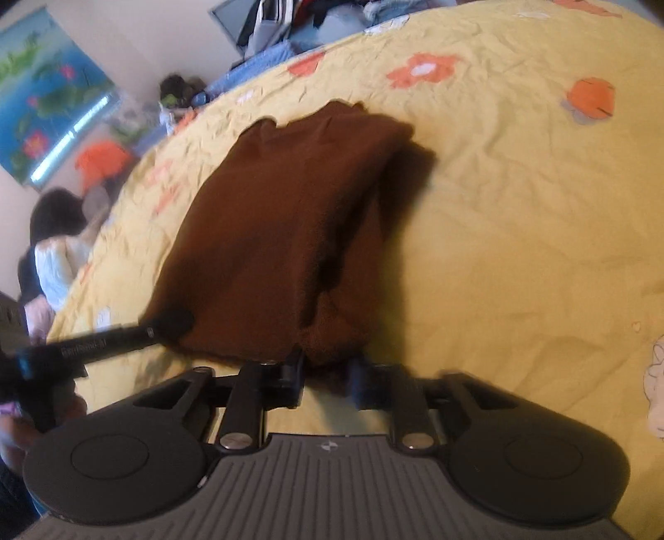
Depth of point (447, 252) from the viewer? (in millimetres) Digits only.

164

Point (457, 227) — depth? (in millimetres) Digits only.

168

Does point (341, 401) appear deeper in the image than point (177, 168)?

No

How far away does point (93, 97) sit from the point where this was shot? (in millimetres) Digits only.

1629

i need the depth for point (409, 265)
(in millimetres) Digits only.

172

